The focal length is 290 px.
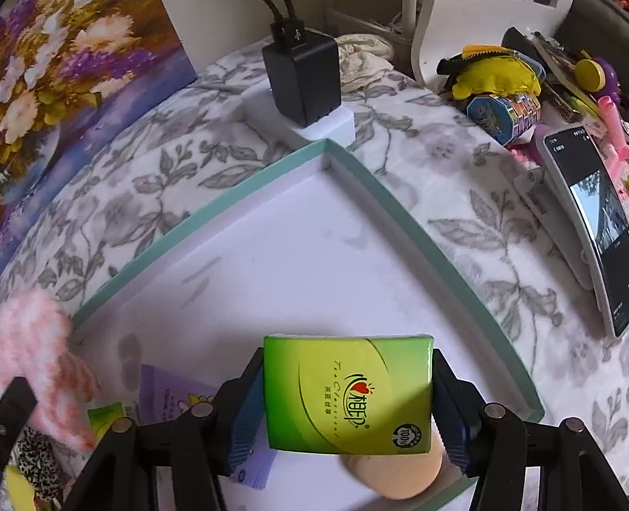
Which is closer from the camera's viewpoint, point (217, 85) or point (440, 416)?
point (440, 416)

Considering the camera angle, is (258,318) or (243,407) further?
(258,318)

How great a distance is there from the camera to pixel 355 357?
0.311 ft

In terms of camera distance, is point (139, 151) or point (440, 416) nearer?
point (440, 416)

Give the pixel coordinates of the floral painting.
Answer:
[55,98]

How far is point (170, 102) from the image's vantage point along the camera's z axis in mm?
328

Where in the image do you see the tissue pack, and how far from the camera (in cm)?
(347, 392), 9.1 cm

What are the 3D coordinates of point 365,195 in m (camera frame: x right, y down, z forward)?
(0.035, -0.042, 0.200)

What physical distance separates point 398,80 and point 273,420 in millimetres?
330

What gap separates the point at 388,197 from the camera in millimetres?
178

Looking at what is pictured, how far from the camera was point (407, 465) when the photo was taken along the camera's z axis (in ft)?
0.395

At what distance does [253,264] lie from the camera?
0.201 m

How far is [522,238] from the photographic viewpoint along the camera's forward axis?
0.179m

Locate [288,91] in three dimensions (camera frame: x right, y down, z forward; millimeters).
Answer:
(-21, -119, 189)

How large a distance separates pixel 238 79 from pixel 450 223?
12.25 inches

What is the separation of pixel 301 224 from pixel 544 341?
193mm

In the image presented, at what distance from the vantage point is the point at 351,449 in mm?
86

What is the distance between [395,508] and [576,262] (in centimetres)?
21.8

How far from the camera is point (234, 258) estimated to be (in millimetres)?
206
